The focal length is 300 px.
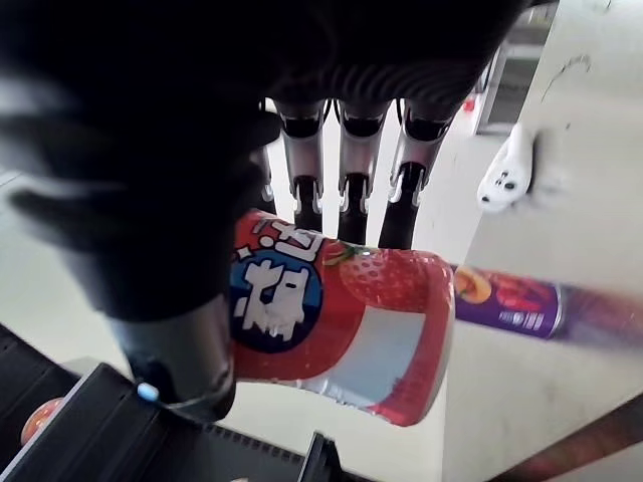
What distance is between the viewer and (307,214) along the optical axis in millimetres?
160

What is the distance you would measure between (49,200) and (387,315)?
0.083 meters

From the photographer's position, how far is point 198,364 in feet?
0.243

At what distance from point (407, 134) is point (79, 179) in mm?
112

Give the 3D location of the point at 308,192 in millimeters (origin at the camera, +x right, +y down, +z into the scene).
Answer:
(-2, -31, 155)

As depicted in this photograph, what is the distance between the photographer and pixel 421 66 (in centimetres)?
6.7

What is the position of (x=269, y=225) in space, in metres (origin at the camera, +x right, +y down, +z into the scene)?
(-0.015, -0.010, 0.107)

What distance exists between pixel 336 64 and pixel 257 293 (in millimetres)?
64

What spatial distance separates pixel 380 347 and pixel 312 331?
0.020 metres

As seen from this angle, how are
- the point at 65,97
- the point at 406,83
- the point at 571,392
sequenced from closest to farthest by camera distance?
the point at 65,97, the point at 406,83, the point at 571,392

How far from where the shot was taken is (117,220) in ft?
0.170

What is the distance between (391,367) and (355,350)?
0.011m

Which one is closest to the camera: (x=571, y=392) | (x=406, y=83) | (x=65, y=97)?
(x=65, y=97)

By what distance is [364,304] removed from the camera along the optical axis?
0.093 metres

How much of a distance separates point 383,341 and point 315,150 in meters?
0.093

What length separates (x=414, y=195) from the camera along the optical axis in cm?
14.4

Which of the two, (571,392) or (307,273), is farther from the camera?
(571,392)

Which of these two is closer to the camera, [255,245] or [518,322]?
[255,245]

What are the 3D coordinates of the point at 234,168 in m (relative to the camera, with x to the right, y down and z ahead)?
(-0.015, -0.016, 0.056)

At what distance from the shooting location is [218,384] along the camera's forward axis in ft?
0.261

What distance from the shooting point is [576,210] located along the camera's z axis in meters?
0.316

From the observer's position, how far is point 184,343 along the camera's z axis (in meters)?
0.070

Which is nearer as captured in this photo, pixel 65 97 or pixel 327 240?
pixel 65 97
